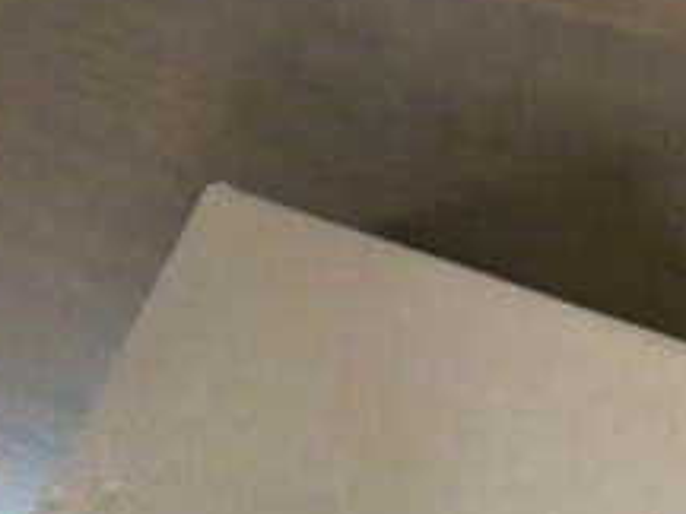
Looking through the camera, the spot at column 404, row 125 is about 45 centimeters away.
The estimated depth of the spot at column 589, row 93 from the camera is 41 centimeters.
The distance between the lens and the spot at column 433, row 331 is 32 centimeters.
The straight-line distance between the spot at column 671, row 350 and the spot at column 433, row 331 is 7 centimeters.
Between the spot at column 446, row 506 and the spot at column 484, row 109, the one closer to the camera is the spot at column 446, row 506.
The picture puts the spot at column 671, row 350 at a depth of 29 centimeters.
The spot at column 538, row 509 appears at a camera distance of 30 centimeters.
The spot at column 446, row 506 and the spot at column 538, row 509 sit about 3 centimeters from each other.
